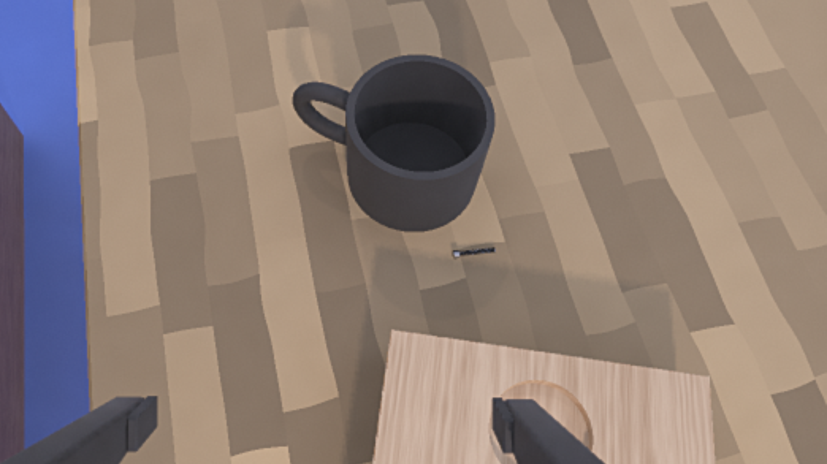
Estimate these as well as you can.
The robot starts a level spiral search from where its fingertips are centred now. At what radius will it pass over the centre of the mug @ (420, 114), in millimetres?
180
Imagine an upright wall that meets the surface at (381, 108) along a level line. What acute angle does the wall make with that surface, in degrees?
1
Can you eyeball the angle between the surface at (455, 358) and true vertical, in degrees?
90
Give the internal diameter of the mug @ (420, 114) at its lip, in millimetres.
66
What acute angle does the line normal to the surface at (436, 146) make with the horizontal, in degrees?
90
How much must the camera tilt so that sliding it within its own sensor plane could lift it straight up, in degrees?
65
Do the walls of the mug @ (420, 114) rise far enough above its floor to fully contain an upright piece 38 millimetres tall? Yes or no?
Yes
